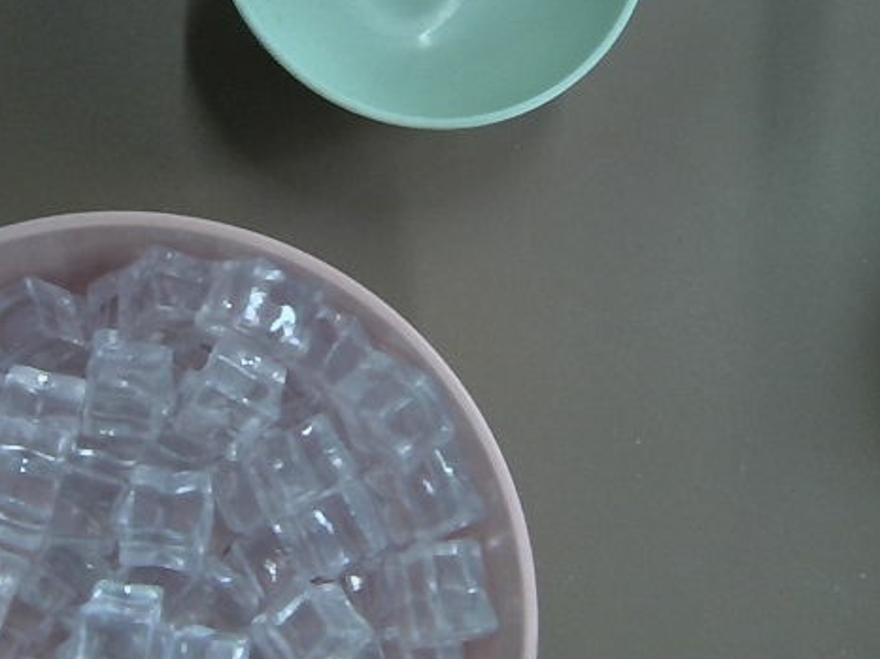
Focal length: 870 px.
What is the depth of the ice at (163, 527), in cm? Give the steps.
Physical size ≈ 2.8 cm
Edge pixels: (160, 566), (168, 470)
Size in pixels = √((168 − 160)² + (566 − 470)²) = 96 px
Depth = focal length × physical size ÷ size in pixels = 870 × 2.8 ÷ 96 = 25.4 cm
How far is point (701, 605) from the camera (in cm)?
31.8
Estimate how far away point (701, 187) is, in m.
0.323
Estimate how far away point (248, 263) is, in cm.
22.0
